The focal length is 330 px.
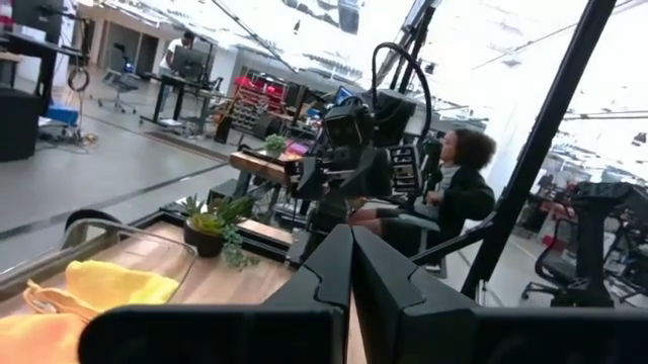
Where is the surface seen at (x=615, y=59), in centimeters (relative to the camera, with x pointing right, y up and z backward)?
(318.2, 138.3, -357.4)

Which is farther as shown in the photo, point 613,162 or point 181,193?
point 613,162

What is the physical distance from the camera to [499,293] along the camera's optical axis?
324.0 centimetres

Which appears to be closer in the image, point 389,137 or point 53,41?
point 389,137

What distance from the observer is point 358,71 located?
16.428ft

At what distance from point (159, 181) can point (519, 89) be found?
474.1 cm

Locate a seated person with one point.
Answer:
(461, 187)

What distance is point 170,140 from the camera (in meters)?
5.036

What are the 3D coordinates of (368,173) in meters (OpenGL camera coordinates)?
(0.055, 0.015, -0.434)

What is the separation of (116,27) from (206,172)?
2.962 meters

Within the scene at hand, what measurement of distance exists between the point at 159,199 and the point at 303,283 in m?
3.238

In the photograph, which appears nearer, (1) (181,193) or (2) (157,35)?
(1) (181,193)

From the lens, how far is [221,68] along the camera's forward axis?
16.817 feet

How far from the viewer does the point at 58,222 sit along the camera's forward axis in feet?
6.915

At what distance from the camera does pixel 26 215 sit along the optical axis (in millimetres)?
2073

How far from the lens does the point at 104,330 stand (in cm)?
3.4

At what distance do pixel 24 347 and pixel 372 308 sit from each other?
1.293ft

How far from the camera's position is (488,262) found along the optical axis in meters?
0.697
